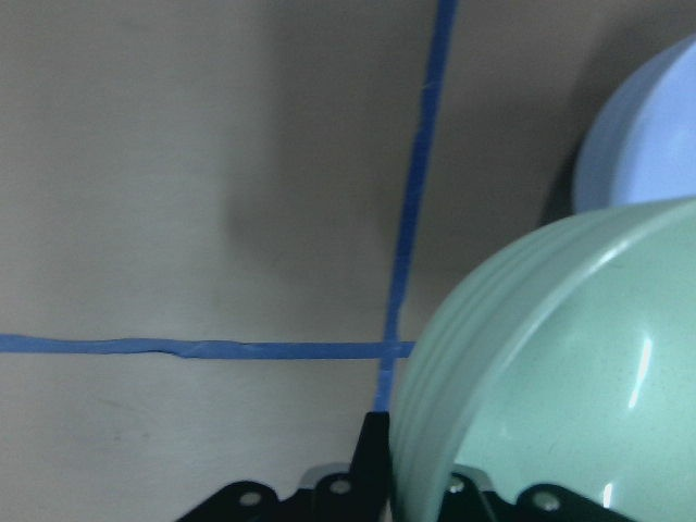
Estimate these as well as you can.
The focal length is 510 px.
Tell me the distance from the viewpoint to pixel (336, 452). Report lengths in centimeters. The camera is separated from pixel (336, 452) by 32.7 centimeters.
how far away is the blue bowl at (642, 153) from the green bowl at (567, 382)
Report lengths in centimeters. The actual distance between the green bowl at (567, 382) and the blue bowl at (642, 153) is close to 11.4 centimeters.
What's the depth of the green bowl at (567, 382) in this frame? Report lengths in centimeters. The depth of the green bowl at (567, 382) is 18.1 centimeters.
